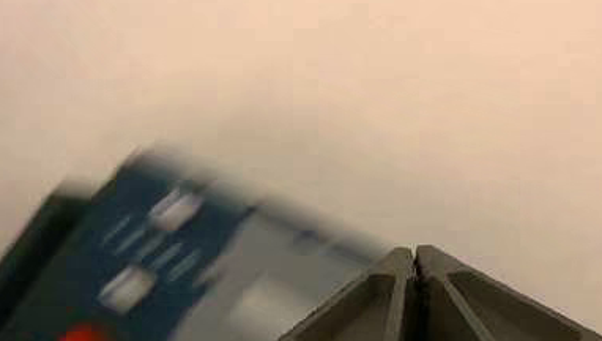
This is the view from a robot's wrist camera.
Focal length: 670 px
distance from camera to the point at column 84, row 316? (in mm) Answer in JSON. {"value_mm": 437}
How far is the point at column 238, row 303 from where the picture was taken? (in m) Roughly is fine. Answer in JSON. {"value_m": 0.41}
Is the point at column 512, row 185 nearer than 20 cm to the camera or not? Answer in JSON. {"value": false}
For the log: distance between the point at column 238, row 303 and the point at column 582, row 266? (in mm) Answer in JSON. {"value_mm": 209}
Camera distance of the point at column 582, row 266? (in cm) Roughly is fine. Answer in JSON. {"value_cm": 39}
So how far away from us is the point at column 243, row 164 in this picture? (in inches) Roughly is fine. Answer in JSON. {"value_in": 20}
